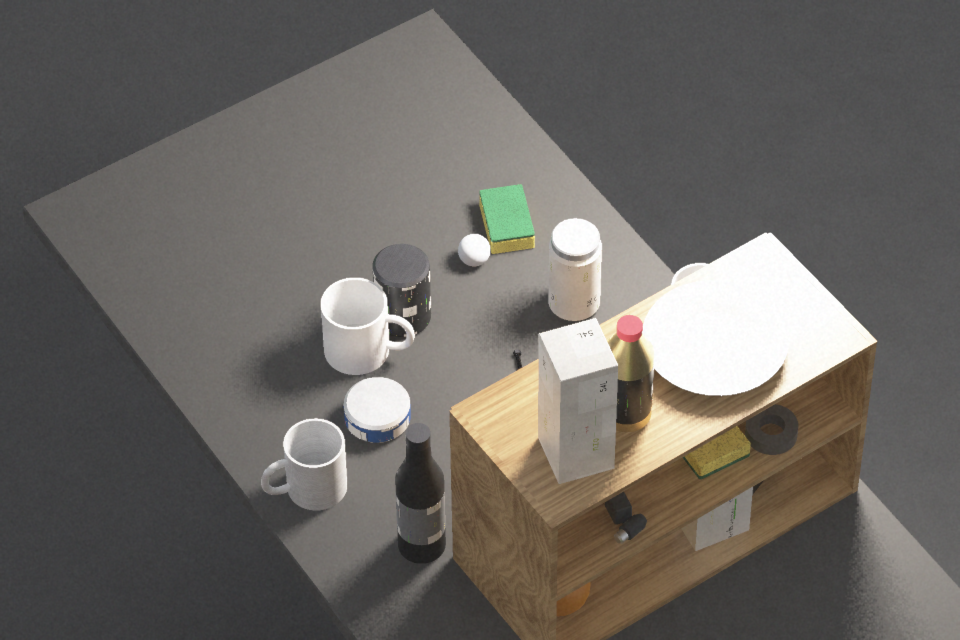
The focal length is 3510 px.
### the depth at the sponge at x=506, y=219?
4.67 m

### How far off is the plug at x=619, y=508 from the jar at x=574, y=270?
0.44 m

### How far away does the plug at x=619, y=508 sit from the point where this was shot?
4.18 m

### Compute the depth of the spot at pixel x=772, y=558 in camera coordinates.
4.36 m

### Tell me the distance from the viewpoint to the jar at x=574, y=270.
4.51 m

